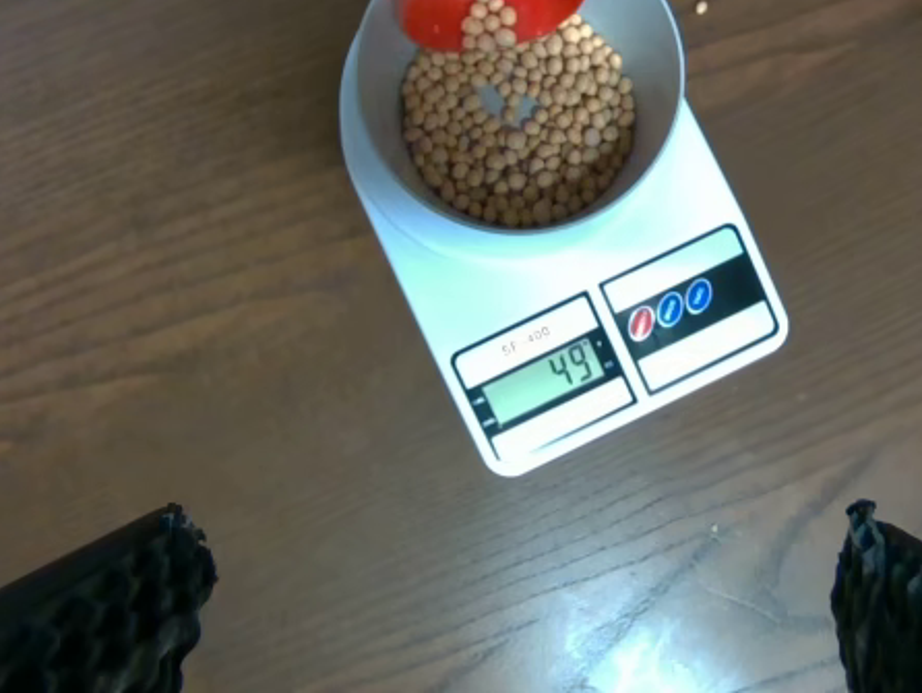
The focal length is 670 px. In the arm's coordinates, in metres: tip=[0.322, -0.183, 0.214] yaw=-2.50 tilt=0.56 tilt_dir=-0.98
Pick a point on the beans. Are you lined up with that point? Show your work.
Beans: pixel (521, 125)
Where the gripper would land: (513, 445)
Error right in the picture ≈ 0.002 m
Error up in the picture ≈ 0.132 m
Picture right, in the arm's axes = (cos(yaw), sin(yaw)) = (cos(-2.50), sin(-2.50)) = (-0.801, -0.598)
Picture up, in the arm's axes = (-sin(yaw), cos(yaw)) = (0.598, -0.801)
Move = error right × picture right + error up × picture up = 0.002 × (-0.801, -0.598) + 0.132 × (0.598, -0.801) = (0.077, -0.107) m
New position = tip + move = (0.322, -0.183) + (0.077, -0.107) = (0.399, -0.290) m
Distance to move = √(0.077² + (-0.107)²) = 0.132 m
Lined up (within 0.02 m)? 0.132 ≥ 0.02, so no
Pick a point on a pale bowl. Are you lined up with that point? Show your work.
Pale bowl: pixel (660, 73)
Where the gripper would land: (513, 445)
Error right in the picture ≈ 0.054 m
Error up in the picture ≈ 0.144 m
Picture right, in the arm's axes = (cos(yaw), sin(yaw)) = (cos(-2.50), sin(-2.50)) = (-0.801, -0.598)
Picture up, in the arm's axes = (-sin(yaw), cos(yaw)) = (0.598, -0.801)
Move = error right × picture right + error up × picture up = 0.054 × (-0.801, -0.598) + 0.144 × (0.598, -0.801) = (0.043, -0.148) m
New position = tip + move = (0.322, -0.183) + (0.043, -0.148) = (0.365, -0.331) m
Distance to move = √(0.043² + (-0.148)²) = 0.154 m
Lined up (within 0.02 m)? 0.154 ≥ 0.02, so no
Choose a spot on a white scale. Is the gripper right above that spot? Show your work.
White scale: pixel (623, 354)
Where the gripper would land: (513, 445)
Error right in the picture ≈ 0.048 m
Error up in the picture ≈ 0.040 m
Picture right, in the arm's axes = (cos(yaw), sin(yaw)) = (cos(-2.50), sin(-2.50)) = (-0.801, -0.598)
Picture up, in the arm's axes = (-sin(yaw), cos(yaw)) = (0.598, -0.801)
Move = error right × picture right + error up × picture up = 0.048 × (-0.801, -0.598) + 0.040 × (0.598, -0.801) = (-0.015, -0.061) m
New position = tip + move = (0.322, -0.183) + (-0.015, -0.061) = (0.307, -0.244) m
Distance to move = √((-0.015)² + (-0.061)²) = 0.063 m
Lined up (within 0.02 m)? 0.063 ≥ 0.02, so no
